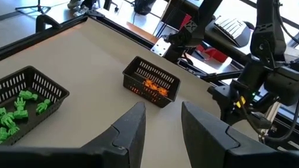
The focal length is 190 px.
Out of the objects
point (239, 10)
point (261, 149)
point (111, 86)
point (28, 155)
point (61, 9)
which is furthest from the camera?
point (239, 10)

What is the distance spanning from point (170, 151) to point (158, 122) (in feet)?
0.26

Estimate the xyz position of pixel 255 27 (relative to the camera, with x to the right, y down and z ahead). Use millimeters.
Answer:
(262, -140, 475)

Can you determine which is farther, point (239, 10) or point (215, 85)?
point (239, 10)

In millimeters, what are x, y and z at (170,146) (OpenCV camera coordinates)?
(49, 146, 455)

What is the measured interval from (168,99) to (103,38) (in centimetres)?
33.2

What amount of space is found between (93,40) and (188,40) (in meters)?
0.32

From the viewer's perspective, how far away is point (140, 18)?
3065mm

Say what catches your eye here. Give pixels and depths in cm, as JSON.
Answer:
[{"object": "green-filled basket", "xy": [8, 108], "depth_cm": 33.7}]

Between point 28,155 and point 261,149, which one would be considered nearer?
point 28,155

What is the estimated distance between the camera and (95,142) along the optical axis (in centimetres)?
6.2

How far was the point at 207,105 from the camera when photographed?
61.7cm

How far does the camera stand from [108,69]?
0.56 m

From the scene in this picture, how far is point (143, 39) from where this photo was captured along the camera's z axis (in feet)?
2.36

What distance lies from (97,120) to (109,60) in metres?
0.22

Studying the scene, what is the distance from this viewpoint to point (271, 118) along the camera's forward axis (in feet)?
2.04

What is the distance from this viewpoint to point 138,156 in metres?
0.08

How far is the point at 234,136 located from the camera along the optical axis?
0.07 metres
